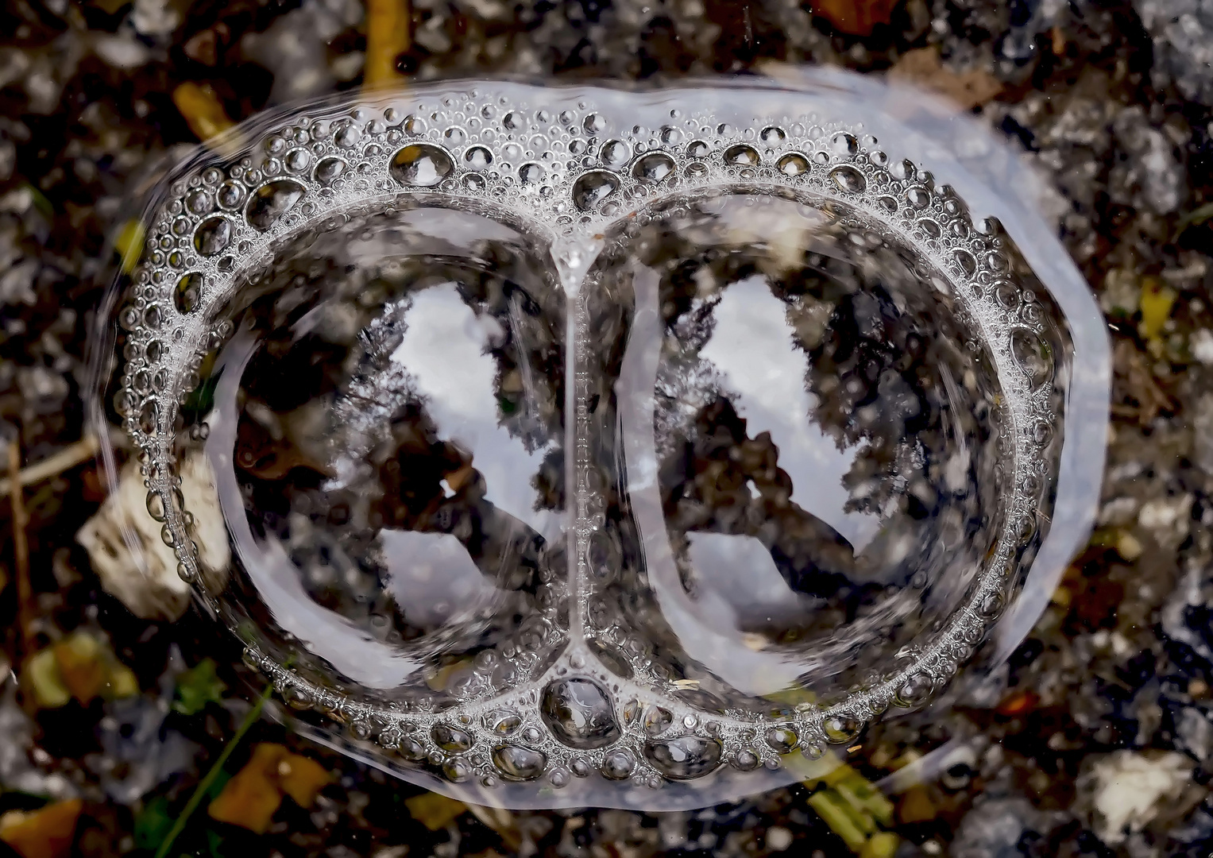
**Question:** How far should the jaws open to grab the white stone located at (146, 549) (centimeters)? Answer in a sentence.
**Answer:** For the white stone located at (146, 549), the width is 1.1 centimeters.

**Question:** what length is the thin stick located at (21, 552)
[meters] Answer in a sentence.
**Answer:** Based on the photo, the length of the thin stick located at (21, 552) is estimated at 0.016 meters.

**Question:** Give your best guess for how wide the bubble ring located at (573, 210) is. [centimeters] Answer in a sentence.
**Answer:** Edge to edge, the bubble ring located at (573, 210) spans 7.0 centimeters.

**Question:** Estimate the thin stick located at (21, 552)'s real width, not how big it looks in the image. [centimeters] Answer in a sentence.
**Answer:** The thin stick located at (21, 552) is approximately 0.1 centimeters in width.

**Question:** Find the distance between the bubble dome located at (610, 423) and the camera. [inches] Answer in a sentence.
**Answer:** In camera coordinates, the bubble dome located at (610, 423) has a depth of 3.7 inches.

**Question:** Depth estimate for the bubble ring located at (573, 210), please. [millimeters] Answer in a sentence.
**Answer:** Along the camera's viewing axis, the bubble ring located at (573, 210) is 99 millimeters out.

